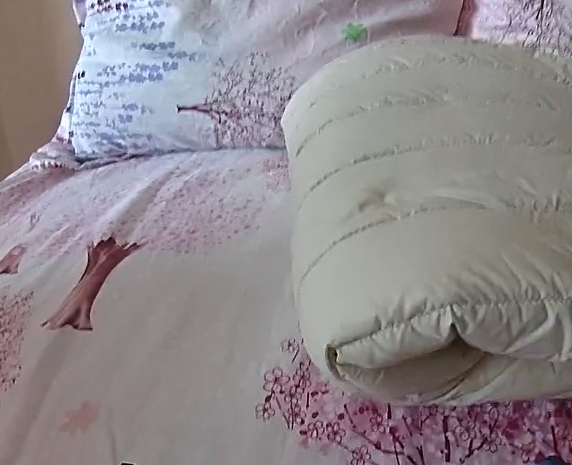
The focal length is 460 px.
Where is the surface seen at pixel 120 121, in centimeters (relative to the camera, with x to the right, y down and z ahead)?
(-16.2, -11.4, 42.5)

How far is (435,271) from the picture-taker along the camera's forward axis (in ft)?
0.456

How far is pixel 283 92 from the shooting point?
398mm

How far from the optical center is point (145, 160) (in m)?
0.446

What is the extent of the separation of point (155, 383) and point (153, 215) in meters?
0.170

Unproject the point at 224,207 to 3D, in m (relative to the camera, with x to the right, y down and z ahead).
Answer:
(-0.047, -0.020, 0.347)

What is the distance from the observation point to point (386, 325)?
0.138m

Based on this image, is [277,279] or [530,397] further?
[277,279]

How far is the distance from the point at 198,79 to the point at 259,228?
0.575 ft

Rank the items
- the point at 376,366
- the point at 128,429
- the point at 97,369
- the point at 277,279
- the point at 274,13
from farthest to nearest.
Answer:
the point at 274,13 > the point at 277,279 > the point at 97,369 > the point at 128,429 > the point at 376,366

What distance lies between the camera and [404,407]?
18.0 cm

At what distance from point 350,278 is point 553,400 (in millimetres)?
119

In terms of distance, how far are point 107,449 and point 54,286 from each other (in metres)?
0.140

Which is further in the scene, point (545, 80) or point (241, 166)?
point (241, 166)

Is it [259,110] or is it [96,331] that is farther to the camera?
[259,110]

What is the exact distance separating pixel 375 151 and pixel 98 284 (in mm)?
185

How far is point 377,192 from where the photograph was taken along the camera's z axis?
0.572ft

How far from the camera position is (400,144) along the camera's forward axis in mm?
194

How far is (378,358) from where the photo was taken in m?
0.141

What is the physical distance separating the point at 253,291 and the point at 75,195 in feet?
0.779

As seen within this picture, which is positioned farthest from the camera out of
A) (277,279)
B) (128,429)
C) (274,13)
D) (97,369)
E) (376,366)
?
(274,13)

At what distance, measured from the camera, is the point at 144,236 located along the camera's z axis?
0.317 m

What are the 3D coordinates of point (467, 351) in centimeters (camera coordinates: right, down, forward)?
(6.6, 4.2, 15.4)
